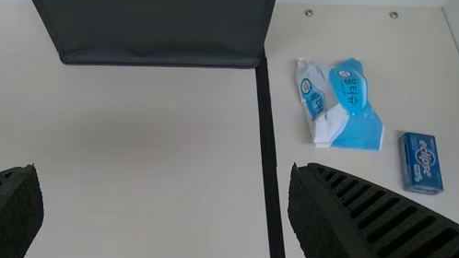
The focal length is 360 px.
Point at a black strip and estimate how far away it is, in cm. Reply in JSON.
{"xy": [272, 190], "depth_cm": 45.6}
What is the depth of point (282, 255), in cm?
42.2
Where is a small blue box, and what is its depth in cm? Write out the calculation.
Position in the image: (419, 163)
Edge pixels: (417, 133), (424, 193)
Size in pixels = sqrt((424 - 417)^2 + (193 - 133)^2) = 60 px
Real size ≈ 8.0 cm
Depth = focal length * real size / size in pixels = 360 * 8.0 / 60 = 48.0 cm
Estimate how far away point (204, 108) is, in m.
0.505
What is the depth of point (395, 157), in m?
0.480
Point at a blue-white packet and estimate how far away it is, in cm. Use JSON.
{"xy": [342, 107], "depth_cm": 44.0}
